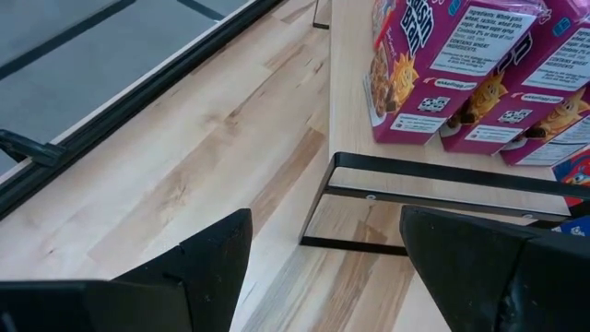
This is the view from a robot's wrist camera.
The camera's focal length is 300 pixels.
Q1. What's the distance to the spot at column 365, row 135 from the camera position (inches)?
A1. 9.6 in

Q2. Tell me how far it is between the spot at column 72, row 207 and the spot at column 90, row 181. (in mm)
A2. 33 mm

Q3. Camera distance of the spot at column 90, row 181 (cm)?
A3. 33.1 cm

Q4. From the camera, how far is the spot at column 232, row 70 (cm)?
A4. 45.2 cm

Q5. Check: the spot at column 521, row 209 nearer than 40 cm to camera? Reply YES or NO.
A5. YES

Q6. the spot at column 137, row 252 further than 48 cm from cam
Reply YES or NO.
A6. NO

